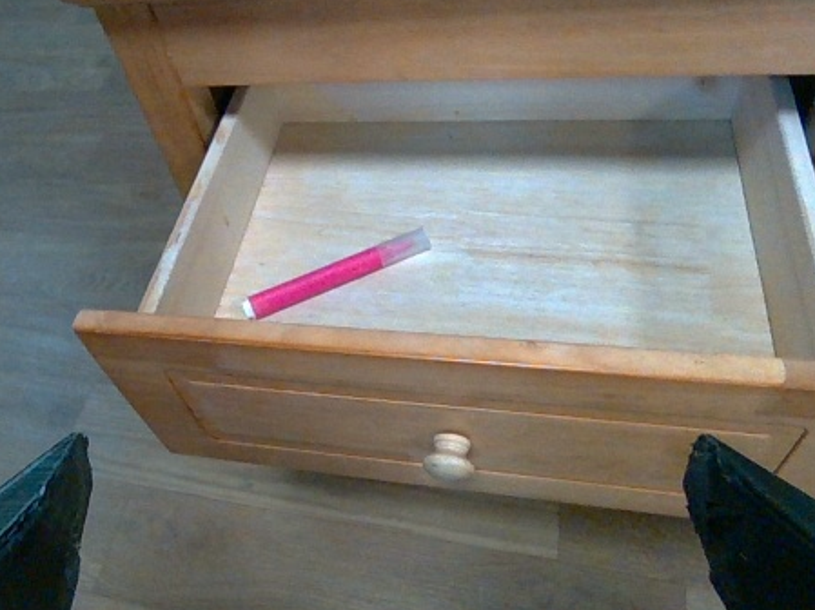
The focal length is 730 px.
In a straight line, how far is the pink marker from the fingertips? Give it in cm. Digits only.

37.4

need to line the fingers up with the open drawer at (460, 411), which way, left or right?

right

How far does the open drawer lie from the point of view of this shot? Give it in cm. Digits only.

33.8

